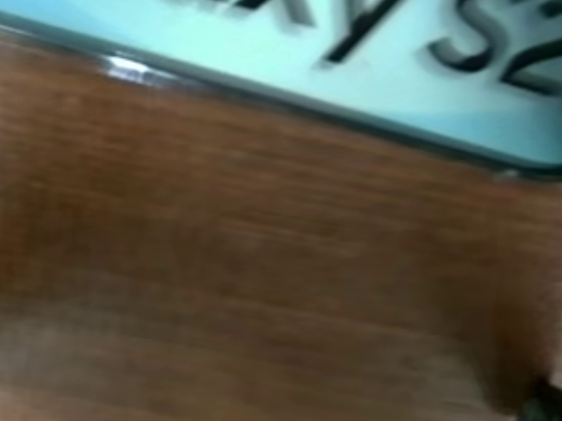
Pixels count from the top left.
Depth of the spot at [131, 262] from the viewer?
About 87 mm from the camera.

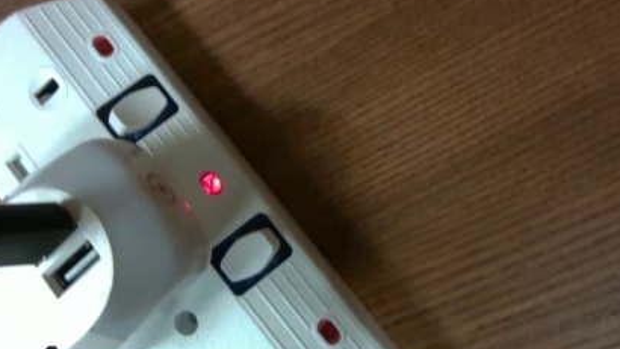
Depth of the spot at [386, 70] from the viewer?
About 154 mm from the camera.

